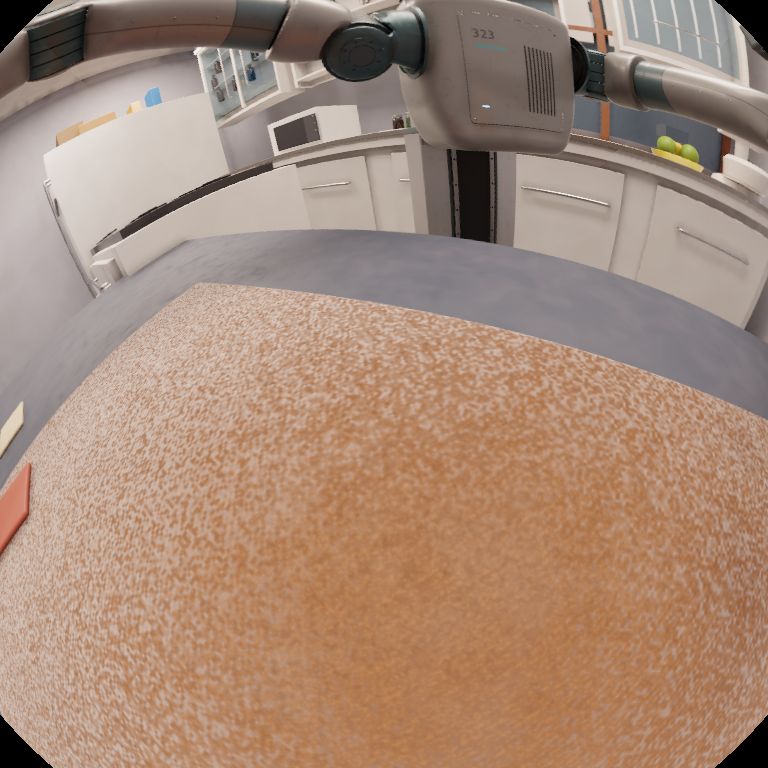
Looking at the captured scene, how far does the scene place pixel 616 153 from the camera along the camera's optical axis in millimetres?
643

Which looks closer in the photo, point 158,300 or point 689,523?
point 689,523

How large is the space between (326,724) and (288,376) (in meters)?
0.208

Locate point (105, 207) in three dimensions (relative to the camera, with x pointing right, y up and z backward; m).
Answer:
(-2.072, 1.313, -1.314)

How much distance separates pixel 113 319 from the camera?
44.6cm

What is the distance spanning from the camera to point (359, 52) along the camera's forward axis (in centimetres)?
23.2

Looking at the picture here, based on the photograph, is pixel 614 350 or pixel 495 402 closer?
pixel 495 402

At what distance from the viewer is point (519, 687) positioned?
6.8 centimetres

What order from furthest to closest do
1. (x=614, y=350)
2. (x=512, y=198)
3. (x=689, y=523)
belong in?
(x=512, y=198) → (x=614, y=350) → (x=689, y=523)

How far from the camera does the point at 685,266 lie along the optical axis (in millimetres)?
735

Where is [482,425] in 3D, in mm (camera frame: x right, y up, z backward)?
(54, -23, -161)

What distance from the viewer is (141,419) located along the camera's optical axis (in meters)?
0.203

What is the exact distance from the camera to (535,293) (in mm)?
270

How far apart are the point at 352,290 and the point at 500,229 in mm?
541

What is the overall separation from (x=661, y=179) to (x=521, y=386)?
128.9cm

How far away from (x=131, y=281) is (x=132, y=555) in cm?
88.5

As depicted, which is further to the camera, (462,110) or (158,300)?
(158,300)

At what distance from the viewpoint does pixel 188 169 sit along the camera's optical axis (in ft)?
5.735

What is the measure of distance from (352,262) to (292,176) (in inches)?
44.25

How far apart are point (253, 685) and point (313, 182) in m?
1.990

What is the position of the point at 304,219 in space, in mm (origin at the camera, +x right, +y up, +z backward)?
(-375, 776, -1265)

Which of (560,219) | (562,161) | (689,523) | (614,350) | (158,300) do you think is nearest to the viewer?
(689,523)

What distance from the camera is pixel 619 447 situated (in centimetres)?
13.3
